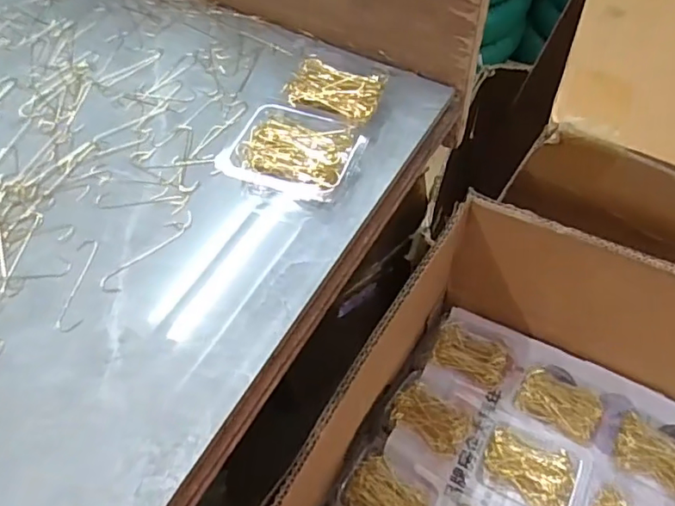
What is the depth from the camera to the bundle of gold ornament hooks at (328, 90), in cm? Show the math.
Edges: (292, 77), (378, 104)
Real size across the view ≈ 6.8 cm
Apparent size = √((378 − 292)² + (104 − 77)²) = 90 px
Focal length ≈ 550 px
Distance from the camera = focal length × real size / apparent size = 550 × 6.8 / 90 = 41.6 cm
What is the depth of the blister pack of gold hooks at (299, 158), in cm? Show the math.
Edges: (213, 162), (367, 140)
Real size across the view ≈ 10.9 cm
Apparent size = √((367 − 213)² + (162 − 140)²) = 156 px
Distance from the camera = focal length × real size / apparent size = 550 × 10.9 / 156 = 38.4 cm
